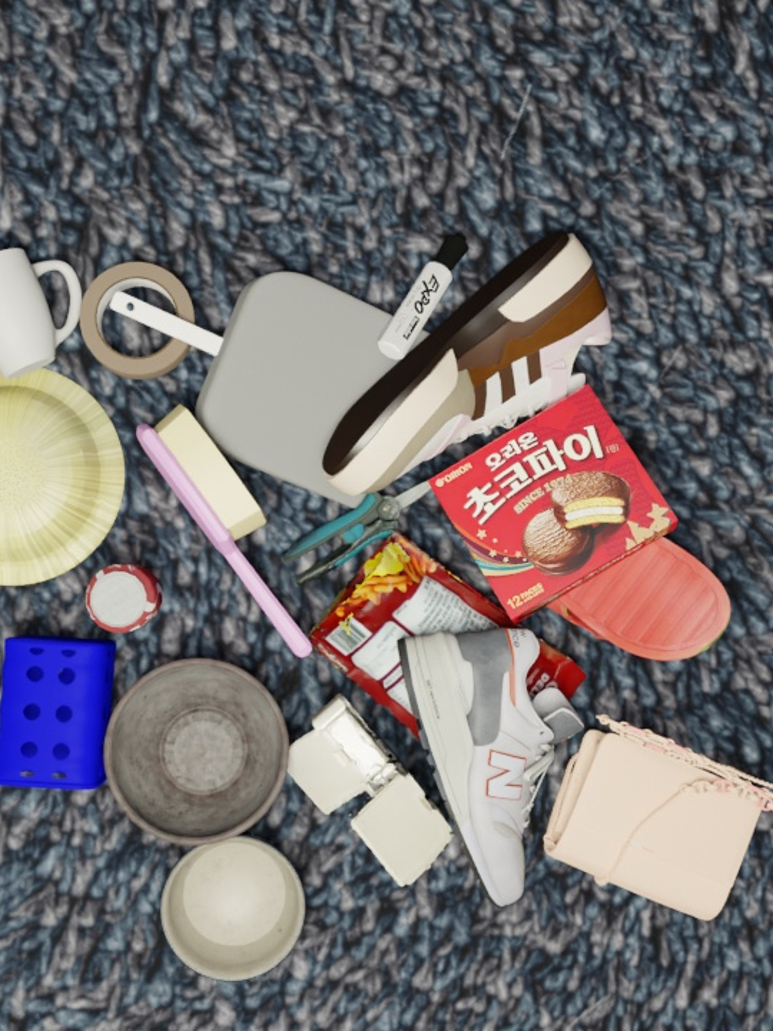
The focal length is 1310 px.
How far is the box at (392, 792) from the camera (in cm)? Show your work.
Opposite edges: (312, 719), (434, 861)
Real size ~ 14.5 cm
Size in the image = sqrt((434 - 312)**2 + (861 - 719)**2) = 187 px
Depth = focal length * real size / size in the image = 1310 * 14.5 / 187 = 101.6 cm
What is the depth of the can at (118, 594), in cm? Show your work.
Opposite edges: (85, 598), (161, 598)
Real size ~ 6.1 cm
Size in the image = 161 - 85 = 76 px
Depth = focal length * real size / size in the image = 1310 * 6.1 / 76 = 105.1 cm
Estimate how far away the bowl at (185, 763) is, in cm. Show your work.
Opposite edges: (195, 658), (195, 845)
Real size ~ 15.2 cm
Size in the image = 845 - 658 = 187 px
Depth = focal length * real size / size in the image = 1310 * 15.2 / 187 = 106.5 cm
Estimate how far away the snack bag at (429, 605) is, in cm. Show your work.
Opposite edges: (374, 549), (569, 694)
Real size ~ 20.1 cm
Size in the image = sqrt((569 - 374)**2 + (694 - 549)**2) = 243 px
Depth = focal length * real size / size in the image = 1310 * 20.1 / 243 = 108.4 cm
